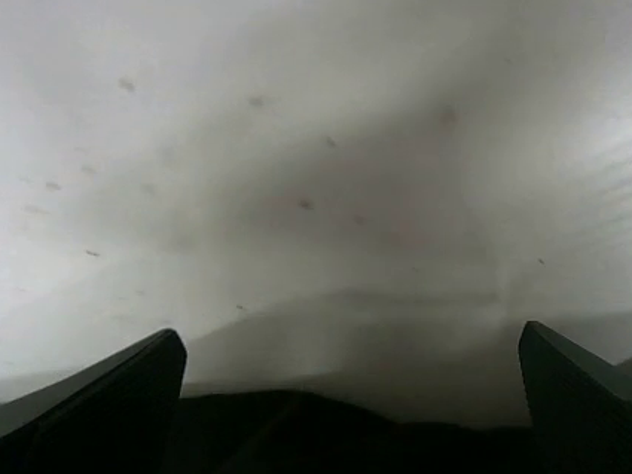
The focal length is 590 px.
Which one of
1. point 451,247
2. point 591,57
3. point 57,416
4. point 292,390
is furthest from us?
point 292,390

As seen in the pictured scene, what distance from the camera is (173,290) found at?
0.187 metres

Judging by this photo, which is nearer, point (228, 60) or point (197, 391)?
point (228, 60)

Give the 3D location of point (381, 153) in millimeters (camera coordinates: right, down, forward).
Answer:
(17, -21, 148)

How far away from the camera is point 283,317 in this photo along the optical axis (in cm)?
18.2

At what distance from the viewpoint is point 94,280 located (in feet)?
0.636

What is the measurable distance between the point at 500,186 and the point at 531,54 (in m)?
0.033

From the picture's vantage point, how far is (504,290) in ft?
0.519

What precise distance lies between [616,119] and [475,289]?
0.188 feet

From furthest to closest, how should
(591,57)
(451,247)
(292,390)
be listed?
(292,390) → (451,247) → (591,57)

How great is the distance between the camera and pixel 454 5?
5.03 inches

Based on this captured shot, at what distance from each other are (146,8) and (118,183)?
5.0 centimetres

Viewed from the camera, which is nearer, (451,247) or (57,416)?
(57,416)

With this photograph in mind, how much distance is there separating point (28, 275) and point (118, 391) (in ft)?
0.351

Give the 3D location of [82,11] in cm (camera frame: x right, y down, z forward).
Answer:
(-5.7, -5.5, 15.0)

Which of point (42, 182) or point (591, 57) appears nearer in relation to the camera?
point (591, 57)

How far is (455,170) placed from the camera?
0.145m

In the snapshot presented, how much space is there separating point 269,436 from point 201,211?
81 millimetres

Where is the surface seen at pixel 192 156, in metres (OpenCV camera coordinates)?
(-0.033, -0.021, 0.162)

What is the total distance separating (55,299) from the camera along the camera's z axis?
203mm

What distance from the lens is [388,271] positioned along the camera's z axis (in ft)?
0.538

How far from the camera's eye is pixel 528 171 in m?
0.141

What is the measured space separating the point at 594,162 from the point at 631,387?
0.207ft
